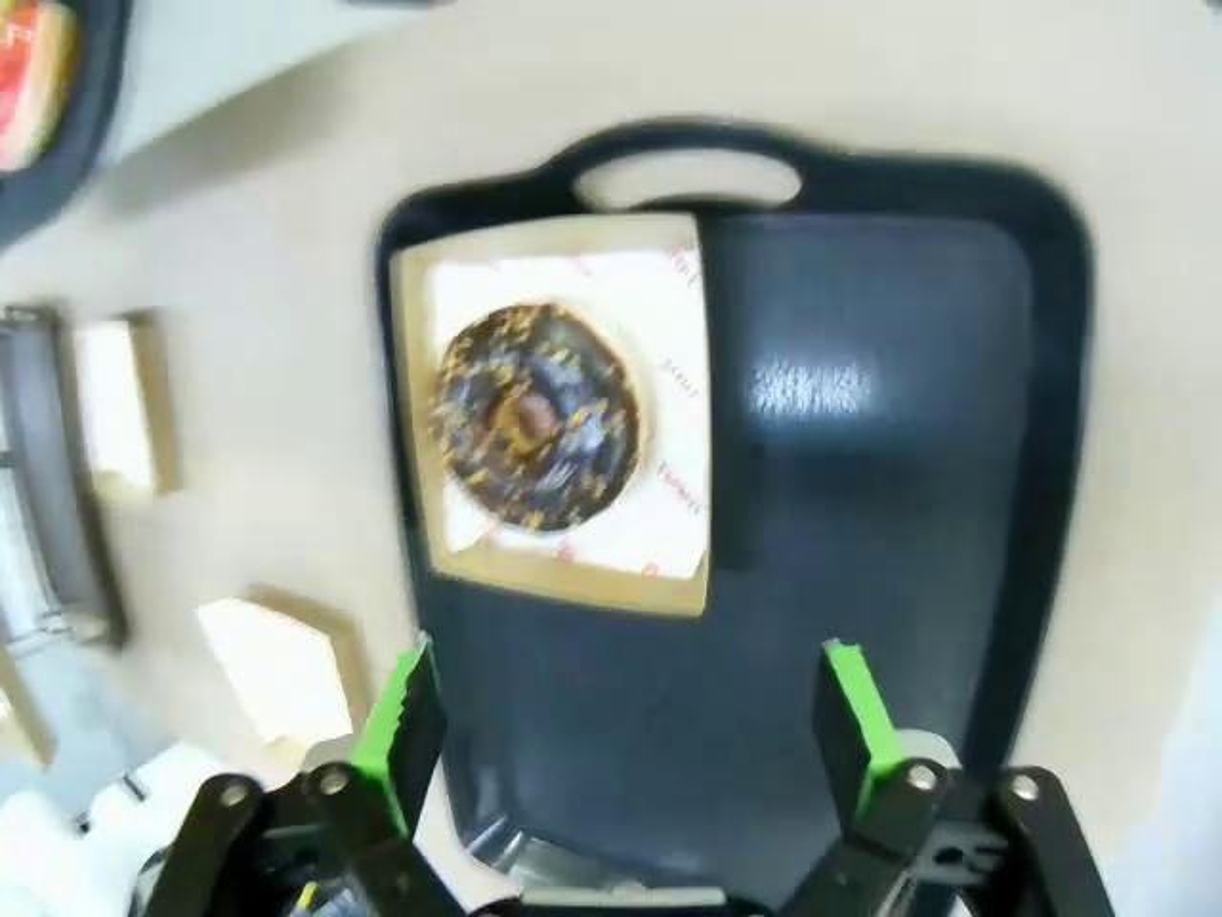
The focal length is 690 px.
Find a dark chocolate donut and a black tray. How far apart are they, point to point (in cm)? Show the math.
Dark chocolate donut: at (537, 415), depth ≈ 25.9 cm
Black tray: at (902, 310), depth ≈ 22.8 cm
Difference in the image plane ≈ 13.6 cm
Depth difference = 25.9 - 22.8 = 3.1 cm
Total distance = √(difference in the image plane² + depth difference²) = √(13.6² + 3.1²) = 13.9 cm
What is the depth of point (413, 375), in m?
0.278
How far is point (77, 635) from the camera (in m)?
0.664
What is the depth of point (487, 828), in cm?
38.8
